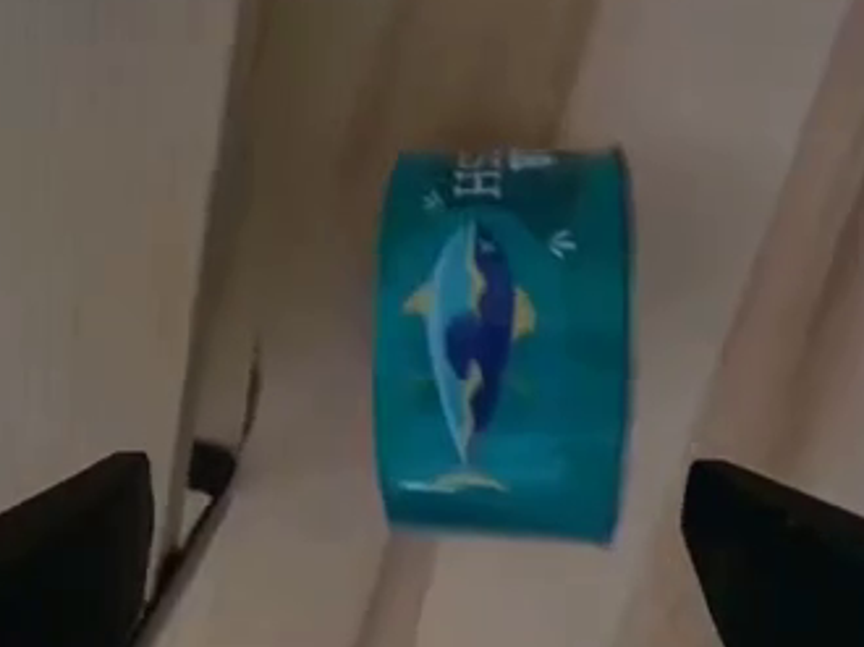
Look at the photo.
The longest side of the teal can is approximately 54 millimetres.
For the teal can, the width is 33 millimetres.
The camera is separated from the teal can by 109 millimetres.
